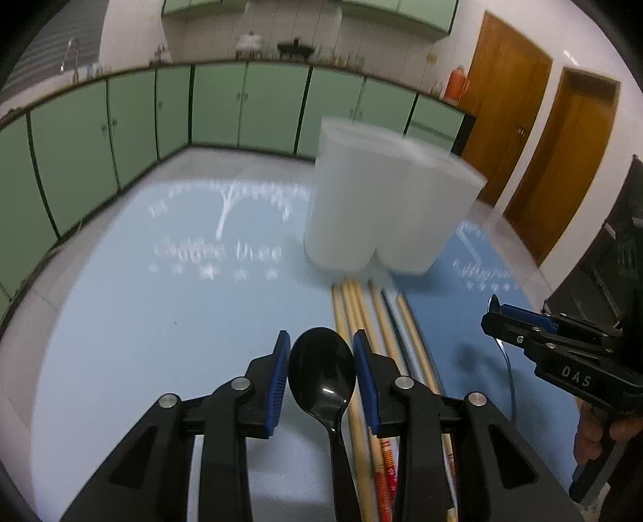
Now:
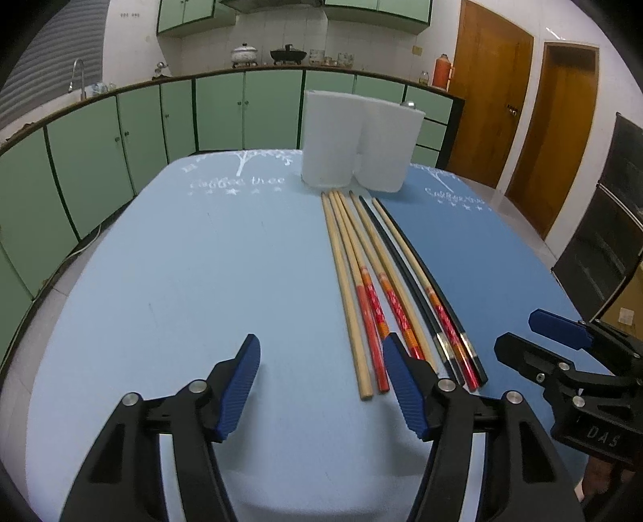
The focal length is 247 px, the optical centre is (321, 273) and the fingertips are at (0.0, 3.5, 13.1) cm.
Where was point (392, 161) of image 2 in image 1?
[429, 239]
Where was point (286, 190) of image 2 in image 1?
[283, 276]
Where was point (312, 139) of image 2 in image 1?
[327, 200]
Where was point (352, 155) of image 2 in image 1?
[378, 229]
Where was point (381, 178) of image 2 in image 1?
[410, 258]
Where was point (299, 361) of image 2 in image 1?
out of view
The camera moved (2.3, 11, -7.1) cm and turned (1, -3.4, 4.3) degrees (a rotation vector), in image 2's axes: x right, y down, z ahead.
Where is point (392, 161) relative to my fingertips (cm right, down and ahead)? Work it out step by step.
Same point in image 1: (429, 239)
Lens distortion: too large to triangulate
Estimated depth ~ 28.7 cm
Right of the camera ~ 9.2 cm
Down from the camera ~ -14.5 cm
From the fingertips = (right, down, depth) - fingertips = (9.2, -14.5, 28.7) - (0.0, 3.5, 13.1) = (9.2, -18.0, 15.6) cm
Between the fingers? no
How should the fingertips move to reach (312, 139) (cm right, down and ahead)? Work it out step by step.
Same point in image 1: (327, 200)
Lens distortion: too large to triangulate
Estimated depth ~ 26.1 cm
Right of the camera ~ -1.1 cm
Down from the camera ~ -15.8 cm
From the fingertips = (right, down, depth) - fingertips = (-1.1, -15.8, 26.1) - (0.0, 3.5, 13.1) = (-1.1, -19.3, 13.0) cm
Between the fingers? no
